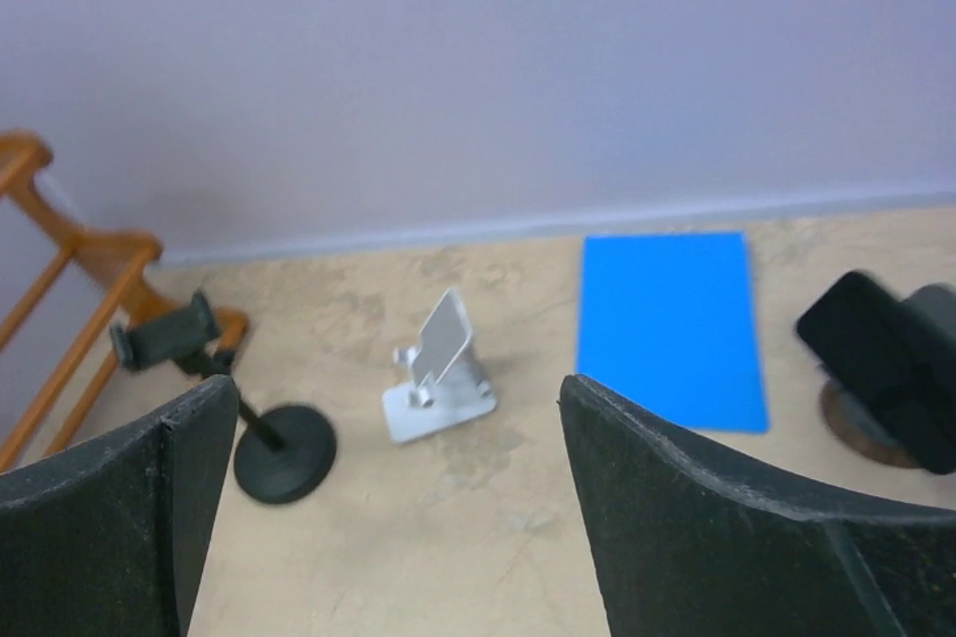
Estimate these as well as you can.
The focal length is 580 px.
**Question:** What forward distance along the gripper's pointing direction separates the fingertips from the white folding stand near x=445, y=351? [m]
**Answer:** 0.219 m

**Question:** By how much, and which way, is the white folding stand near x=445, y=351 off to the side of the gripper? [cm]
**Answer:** 3.8 cm to the right

